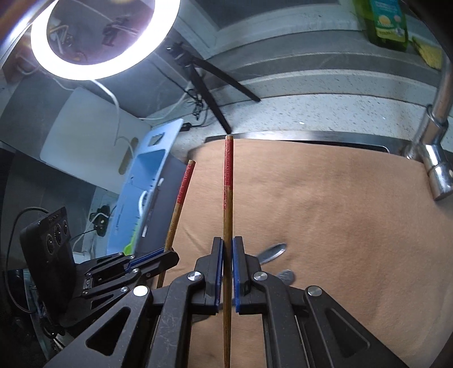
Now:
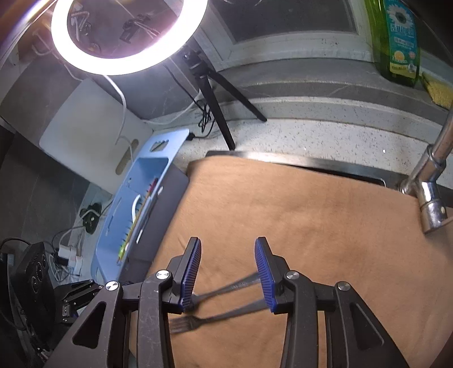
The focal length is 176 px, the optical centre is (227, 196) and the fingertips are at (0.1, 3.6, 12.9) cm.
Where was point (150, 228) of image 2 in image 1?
[155, 220]
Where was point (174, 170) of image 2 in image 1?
[172, 160]
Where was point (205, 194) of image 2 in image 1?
[204, 179]
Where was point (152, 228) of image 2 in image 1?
[157, 220]
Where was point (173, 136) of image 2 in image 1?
[168, 128]
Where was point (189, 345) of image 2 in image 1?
[203, 334]
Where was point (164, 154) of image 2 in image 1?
[161, 146]
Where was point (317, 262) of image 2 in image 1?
[324, 237]
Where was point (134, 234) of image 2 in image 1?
[140, 229]
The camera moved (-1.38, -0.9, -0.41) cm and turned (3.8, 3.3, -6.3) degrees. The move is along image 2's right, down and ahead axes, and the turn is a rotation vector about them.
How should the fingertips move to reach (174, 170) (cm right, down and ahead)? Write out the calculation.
Same point in image 1: (172, 160)
Lens distortion: small
Corrected for the turn = (172, 160) rotated by (-3.8, -3.3, 6.3) degrees = (165, 165)
Parallax in x = 165 - 174 = -9 px, too small to triangulate
Estimated depth: about 29.1 cm
Right of the camera: about -9.2 cm
Down from the camera: about -4.5 cm
From the fingertips = (right, down, depth) - fingertips = (-9.2, -4.5, 29.1) - (0.1, 3.6, 12.9) = (-9.3, -8.1, 16.2) cm
If I closed now, would that point be between the fingertips? no
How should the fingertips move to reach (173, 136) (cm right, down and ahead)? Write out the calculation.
Same point in image 1: (168, 128)
Lens distortion: small
Corrected for the turn = (168, 128) rotated by (-3.8, -3.3, 6.3) degrees = (165, 133)
Parallax in x = 165 - 173 = -8 px, too small to triangulate
Estimated depth: about 31.5 cm
Right of the camera: about -10.4 cm
Down from the camera: about -11.6 cm
From the fingertips = (right, down, depth) - fingertips = (-10.4, -11.6, 31.5) - (0.1, 3.6, 12.9) = (-10.5, -15.2, 18.6) cm
If I closed now, would that point be between the fingertips? no
